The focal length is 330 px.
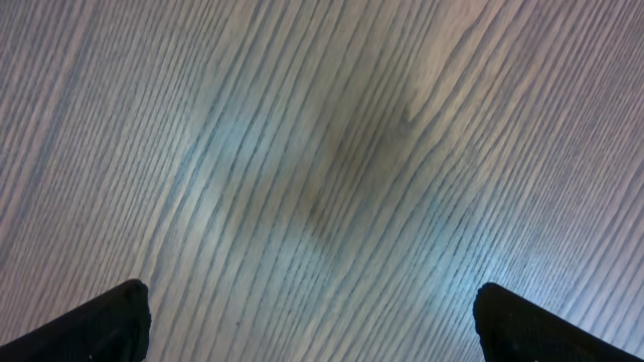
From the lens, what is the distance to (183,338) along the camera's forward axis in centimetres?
21.8

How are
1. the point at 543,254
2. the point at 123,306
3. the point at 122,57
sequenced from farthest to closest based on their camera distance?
the point at 543,254 → the point at 122,57 → the point at 123,306

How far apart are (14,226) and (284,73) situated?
0.646ft

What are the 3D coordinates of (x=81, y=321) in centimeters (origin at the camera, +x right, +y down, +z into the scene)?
(-5.0, 3.0, 6.8)

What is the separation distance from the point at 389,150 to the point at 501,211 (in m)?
0.09

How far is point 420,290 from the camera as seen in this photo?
219 mm

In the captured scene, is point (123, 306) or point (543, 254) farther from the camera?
point (543, 254)

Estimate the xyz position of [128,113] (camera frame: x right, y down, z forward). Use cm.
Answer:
(-11.8, -4.1, 20.1)

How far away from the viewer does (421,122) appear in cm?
20.8

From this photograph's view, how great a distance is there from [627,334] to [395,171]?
0.661 ft

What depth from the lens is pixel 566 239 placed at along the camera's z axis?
21.9 cm

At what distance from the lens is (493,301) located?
0.284 feet

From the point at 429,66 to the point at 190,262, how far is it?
198mm

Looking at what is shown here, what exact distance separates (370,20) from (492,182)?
0.13m

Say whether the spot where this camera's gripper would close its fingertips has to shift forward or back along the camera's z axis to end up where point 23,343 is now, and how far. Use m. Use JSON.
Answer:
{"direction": "back", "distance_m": 0.035}

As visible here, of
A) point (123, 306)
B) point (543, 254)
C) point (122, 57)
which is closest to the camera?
point (123, 306)

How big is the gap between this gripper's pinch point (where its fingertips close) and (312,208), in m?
0.12

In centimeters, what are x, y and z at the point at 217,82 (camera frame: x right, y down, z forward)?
(-6.2, -6.0, 20.1)

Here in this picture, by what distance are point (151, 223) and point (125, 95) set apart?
0.08 metres

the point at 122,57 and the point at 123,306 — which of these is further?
the point at 122,57

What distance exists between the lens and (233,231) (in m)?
0.21

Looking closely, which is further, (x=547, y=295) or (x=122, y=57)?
(x=547, y=295)

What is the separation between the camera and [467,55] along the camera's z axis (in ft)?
0.67

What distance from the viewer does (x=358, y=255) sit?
0.22 meters

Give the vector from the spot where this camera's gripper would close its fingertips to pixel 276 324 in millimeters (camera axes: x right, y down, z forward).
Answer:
(-29, 63, 124)

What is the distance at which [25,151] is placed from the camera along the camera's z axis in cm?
20.1

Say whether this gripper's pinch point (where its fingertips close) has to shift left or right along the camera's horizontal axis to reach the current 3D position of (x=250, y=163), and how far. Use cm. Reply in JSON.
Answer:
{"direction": "left", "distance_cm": 4.3}
